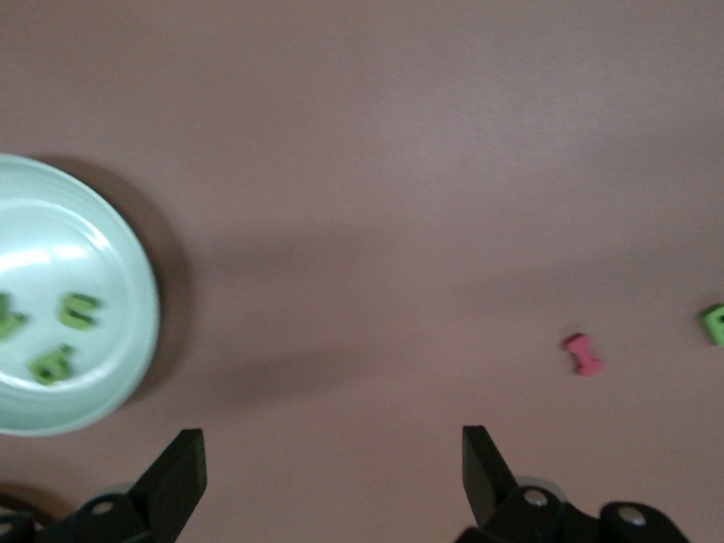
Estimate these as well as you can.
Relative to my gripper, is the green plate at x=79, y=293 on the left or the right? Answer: left
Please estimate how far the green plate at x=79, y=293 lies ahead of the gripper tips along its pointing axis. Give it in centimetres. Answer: 16 centimetres
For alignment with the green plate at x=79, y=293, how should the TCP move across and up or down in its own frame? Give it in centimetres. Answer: 20 centimetres to the left / 3 centimetres up
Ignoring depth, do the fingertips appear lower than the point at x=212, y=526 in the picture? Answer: no
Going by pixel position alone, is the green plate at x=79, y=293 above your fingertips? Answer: yes
